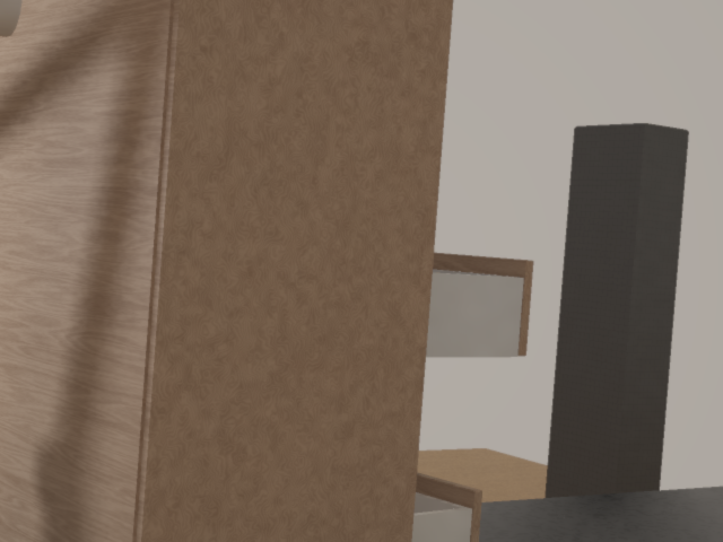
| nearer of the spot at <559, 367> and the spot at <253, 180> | the spot at <253, 180> |
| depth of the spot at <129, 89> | 111 centimeters |
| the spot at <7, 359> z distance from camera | 127 centimeters |
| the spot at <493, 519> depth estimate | 182 centimeters |
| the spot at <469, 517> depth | 137 centimeters |
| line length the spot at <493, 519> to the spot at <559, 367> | 80 centimeters |
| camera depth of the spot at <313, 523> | 119 centimeters |
